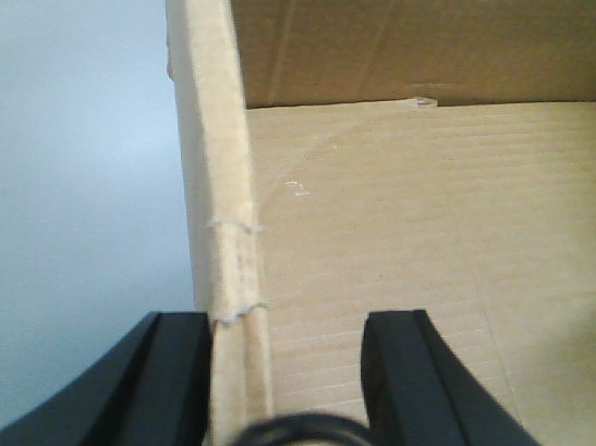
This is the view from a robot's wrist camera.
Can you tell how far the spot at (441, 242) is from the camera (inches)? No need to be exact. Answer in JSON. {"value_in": 12}
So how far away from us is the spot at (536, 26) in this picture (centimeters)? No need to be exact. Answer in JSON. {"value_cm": 30}
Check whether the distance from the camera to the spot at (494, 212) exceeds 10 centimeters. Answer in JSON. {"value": true}
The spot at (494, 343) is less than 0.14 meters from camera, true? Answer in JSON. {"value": false}
